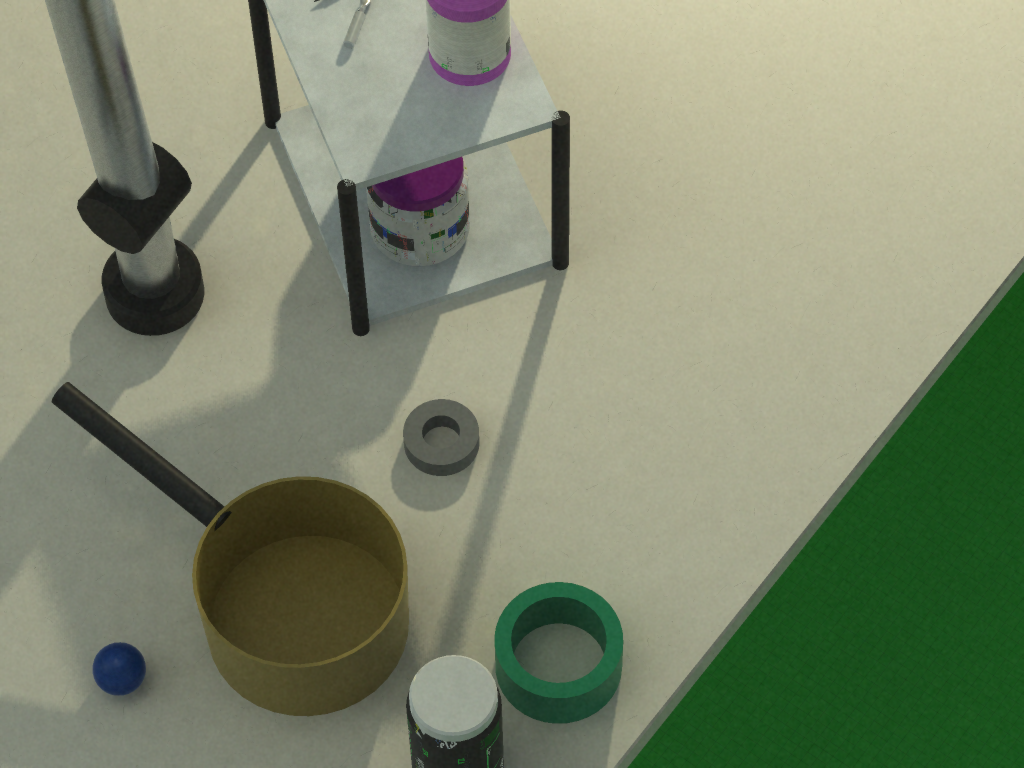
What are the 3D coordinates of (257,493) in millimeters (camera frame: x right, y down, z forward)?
(-204, 88, 2462)

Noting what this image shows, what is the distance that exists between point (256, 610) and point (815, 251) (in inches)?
23.19

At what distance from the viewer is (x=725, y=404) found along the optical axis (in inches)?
102.46

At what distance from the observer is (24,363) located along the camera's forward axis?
2.632 meters

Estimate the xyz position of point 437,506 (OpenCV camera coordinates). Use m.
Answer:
(-0.062, 0.102, 2.555)

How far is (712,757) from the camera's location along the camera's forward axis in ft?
10.406

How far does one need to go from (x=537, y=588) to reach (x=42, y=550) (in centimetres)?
41.7

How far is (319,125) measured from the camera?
249.4 centimetres

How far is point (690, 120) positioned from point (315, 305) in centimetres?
38.4

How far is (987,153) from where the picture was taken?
2732 millimetres

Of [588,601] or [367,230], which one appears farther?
[367,230]

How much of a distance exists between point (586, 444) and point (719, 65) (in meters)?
0.415

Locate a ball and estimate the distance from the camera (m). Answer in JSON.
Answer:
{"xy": [119, 668], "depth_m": 2.437}

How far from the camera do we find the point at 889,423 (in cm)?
259.1

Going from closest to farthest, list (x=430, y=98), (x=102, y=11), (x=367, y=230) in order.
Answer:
(x=102, y=11) < (x=430, y=98) < (x=367, y=230)

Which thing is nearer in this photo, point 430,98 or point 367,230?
point 430,98

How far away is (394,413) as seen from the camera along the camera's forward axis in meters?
2.602

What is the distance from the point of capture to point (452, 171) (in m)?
2.598
